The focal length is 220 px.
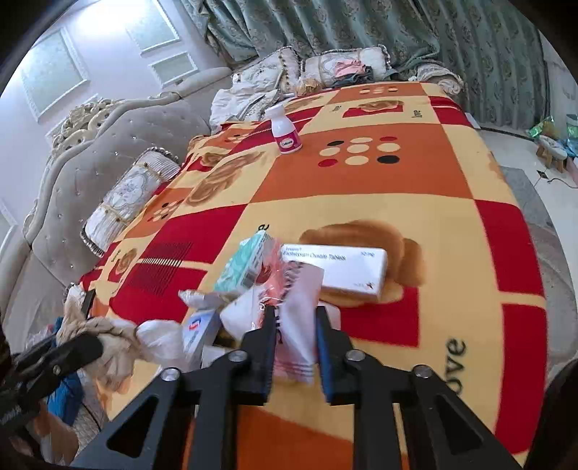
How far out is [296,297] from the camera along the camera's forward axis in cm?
10.7

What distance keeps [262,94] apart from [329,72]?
0.523 meters

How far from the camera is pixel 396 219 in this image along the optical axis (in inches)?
8.79

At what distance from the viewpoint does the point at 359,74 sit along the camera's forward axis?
2.841 feet

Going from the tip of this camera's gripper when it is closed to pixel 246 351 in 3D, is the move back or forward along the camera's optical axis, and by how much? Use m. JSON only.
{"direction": "back", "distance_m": 0.051}

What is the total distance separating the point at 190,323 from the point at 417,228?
26.0cm

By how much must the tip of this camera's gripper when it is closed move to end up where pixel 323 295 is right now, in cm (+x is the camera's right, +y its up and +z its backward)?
(2.9, 0.1, -7.3)

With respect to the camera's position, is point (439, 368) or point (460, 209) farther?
point (460, 209)

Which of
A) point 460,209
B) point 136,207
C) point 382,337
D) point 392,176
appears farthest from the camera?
point 136,207

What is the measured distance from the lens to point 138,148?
0.935 metres

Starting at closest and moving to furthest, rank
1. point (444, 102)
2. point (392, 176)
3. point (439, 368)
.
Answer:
1. point (439, 368)
2. point (392, 176)
3. point (444, 102)

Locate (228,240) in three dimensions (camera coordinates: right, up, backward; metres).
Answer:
(-0.090, 0.024, -0.315)

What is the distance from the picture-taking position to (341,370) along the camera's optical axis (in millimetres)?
71

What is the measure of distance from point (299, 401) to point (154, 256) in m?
0.383

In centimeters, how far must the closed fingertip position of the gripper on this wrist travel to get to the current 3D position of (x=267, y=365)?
5.8

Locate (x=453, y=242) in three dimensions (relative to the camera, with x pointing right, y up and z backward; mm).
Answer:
(160, 14, -178)

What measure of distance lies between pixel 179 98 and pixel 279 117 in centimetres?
147.9

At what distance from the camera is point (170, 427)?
0.043m

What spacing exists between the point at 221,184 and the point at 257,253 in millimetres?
304

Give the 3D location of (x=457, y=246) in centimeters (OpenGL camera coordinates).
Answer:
(16.2, 1.0, -17.3)

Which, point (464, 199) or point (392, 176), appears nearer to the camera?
point (464, 199)

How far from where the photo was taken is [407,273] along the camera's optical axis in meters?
0.182

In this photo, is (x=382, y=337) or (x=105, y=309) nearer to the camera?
(x=382, y=337)

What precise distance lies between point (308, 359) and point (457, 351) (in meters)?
0.126

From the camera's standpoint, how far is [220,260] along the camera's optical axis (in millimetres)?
294

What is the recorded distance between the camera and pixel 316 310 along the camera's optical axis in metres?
0.105

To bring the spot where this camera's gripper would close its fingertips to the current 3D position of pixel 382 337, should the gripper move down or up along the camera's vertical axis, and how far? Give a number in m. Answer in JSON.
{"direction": "down", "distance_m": 0.027}
